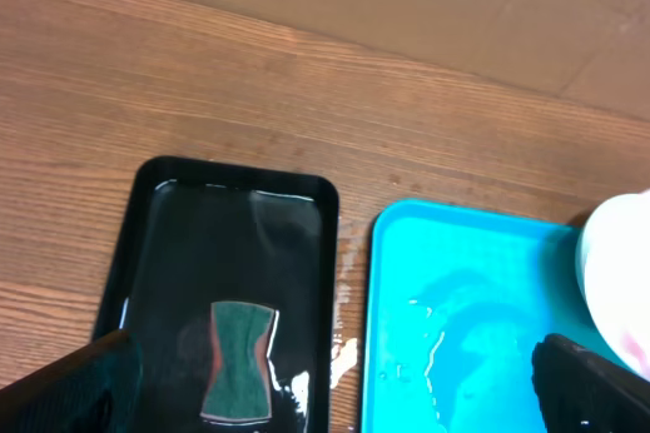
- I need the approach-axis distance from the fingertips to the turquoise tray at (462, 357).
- About 22.0cm along the axis.
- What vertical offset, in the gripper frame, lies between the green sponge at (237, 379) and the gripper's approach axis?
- Offset is 19.6cm down.
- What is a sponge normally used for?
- A sponge is normally used for scrubbing and wiping things clean.
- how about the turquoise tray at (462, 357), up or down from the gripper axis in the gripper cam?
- Down, as the camera sees it.
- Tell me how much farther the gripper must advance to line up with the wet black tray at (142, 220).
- About 26.5cm, forward only.
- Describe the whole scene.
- A black tray and a bright blue tray sit side by side on a brown wood-grain surface, with water in and around them. A green, narrow-waisted pad with reddish sides lies in the black tray, and a white rounded object is partly visible at the right edge. Dark gripper fingers reach in from the lower left and lower right.
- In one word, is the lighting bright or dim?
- Bright
